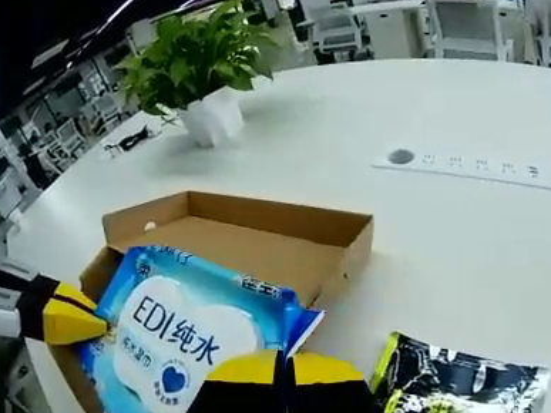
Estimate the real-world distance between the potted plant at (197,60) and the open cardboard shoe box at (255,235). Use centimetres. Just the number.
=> 43.0
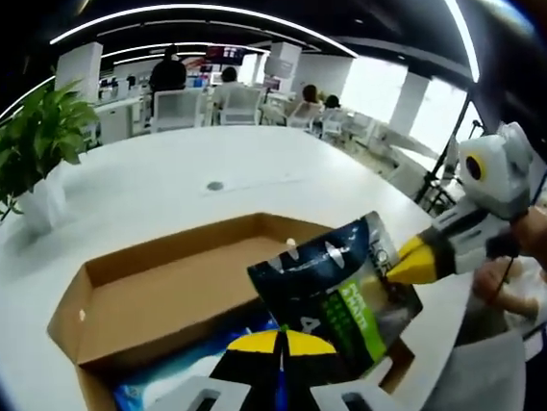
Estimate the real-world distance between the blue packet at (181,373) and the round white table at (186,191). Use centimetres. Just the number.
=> 38.8
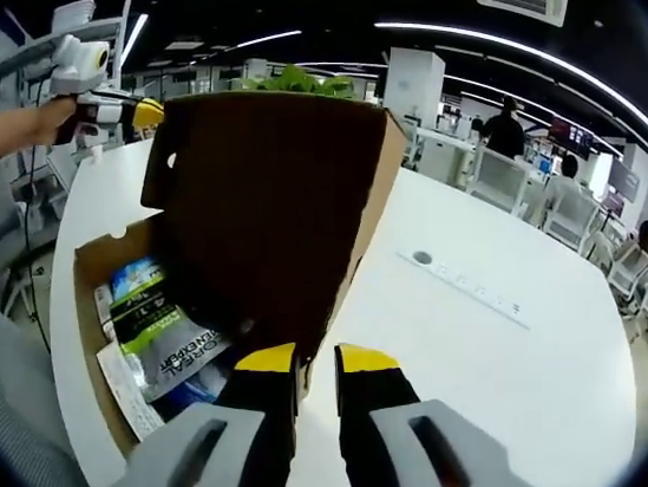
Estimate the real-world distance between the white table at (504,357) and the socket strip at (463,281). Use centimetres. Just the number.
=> 16.6
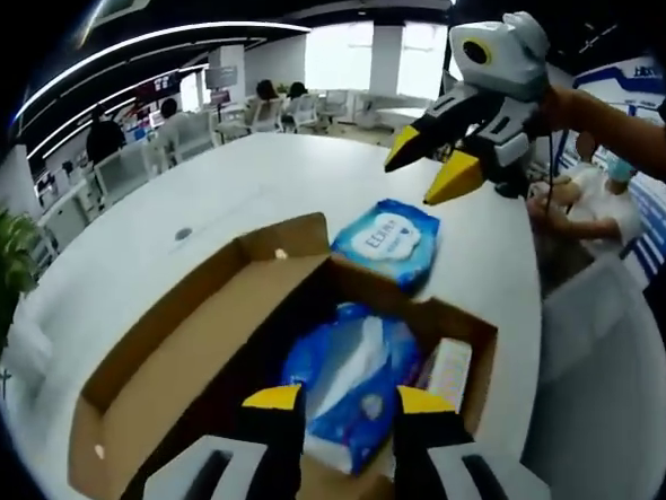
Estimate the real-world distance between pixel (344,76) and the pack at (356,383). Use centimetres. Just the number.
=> 522.1
